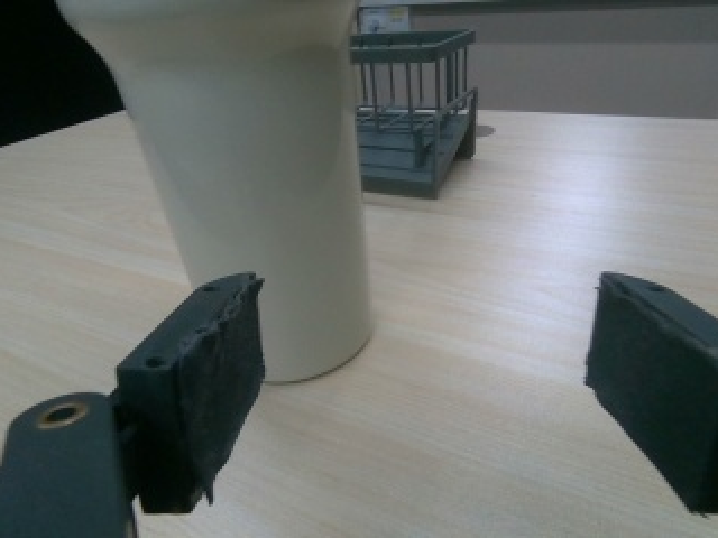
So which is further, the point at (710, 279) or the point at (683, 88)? Comparing the point at (710, 279) with the point at (683, 88), the object at greater depth is the point at (683, 88).
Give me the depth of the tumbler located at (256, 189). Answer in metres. The camera's distance to the tumbler located at (256, 189) comes out to 0.165 m.
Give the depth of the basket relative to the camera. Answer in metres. From where the picture was taken, the basket is about 0.390 m away.
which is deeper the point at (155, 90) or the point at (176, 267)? Looking at the point at (155, 90) and the point at (176, 267), the one further back is the point at (176, 267).
